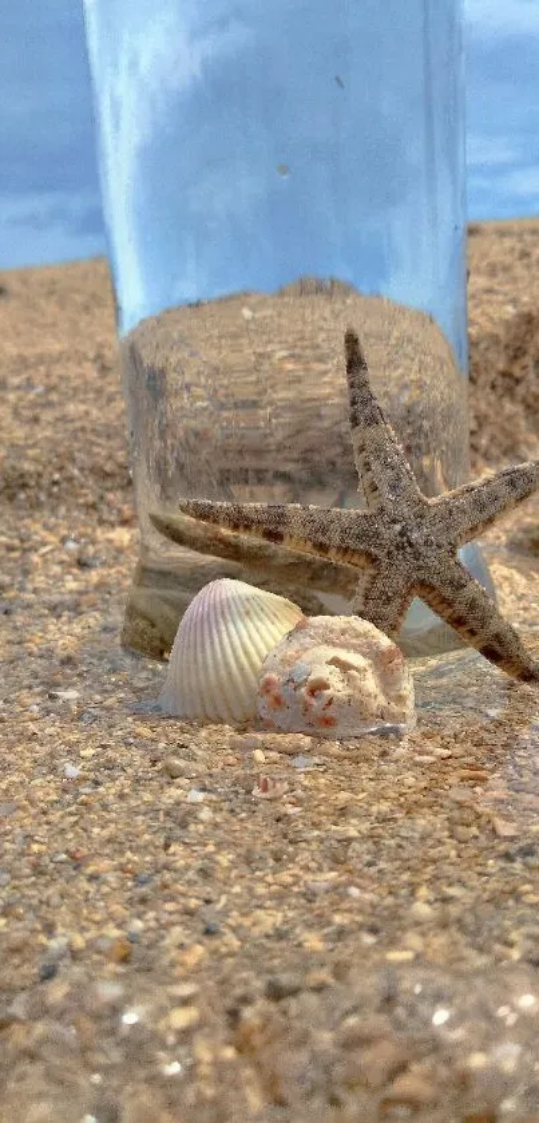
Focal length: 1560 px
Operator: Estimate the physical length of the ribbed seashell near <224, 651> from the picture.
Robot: around 3.0 centimeters
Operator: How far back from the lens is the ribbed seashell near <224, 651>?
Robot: around 31.1 centimeters
